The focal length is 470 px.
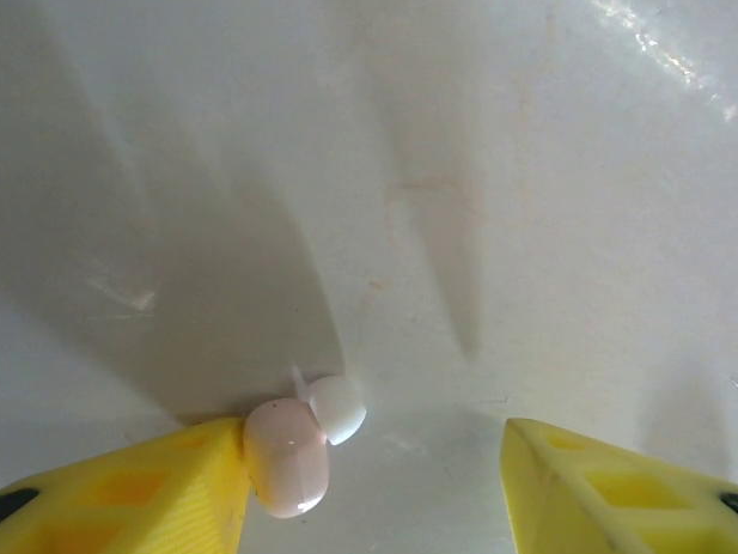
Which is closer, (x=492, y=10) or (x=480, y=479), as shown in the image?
(x=492, y=10)

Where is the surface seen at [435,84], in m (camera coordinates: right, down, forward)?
(0.012, -0.033, 0.081)

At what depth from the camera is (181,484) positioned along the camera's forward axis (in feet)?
0.219

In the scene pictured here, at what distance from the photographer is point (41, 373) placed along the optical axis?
0.087 meters

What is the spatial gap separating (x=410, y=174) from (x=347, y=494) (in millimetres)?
68

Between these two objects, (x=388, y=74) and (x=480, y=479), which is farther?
(x=480, y=479)

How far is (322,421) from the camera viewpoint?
0.094 metres

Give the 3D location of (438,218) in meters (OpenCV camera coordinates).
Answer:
(0.013, -0.011, 0.087)

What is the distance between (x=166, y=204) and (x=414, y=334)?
0.051 meters

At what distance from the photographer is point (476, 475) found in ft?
0.334

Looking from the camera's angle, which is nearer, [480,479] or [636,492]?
[636,492]

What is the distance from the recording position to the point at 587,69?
0.083 meters

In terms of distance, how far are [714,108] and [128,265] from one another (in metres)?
0.112

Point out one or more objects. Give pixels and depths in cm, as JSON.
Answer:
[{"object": "pink earbud", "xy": [288, 456], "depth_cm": 8.6}]

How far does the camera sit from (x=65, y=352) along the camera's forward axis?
8.6cm

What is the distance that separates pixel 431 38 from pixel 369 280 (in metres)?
0.043

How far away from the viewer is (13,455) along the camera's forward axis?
9.0 cm

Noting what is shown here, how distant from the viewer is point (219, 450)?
78 millimetres
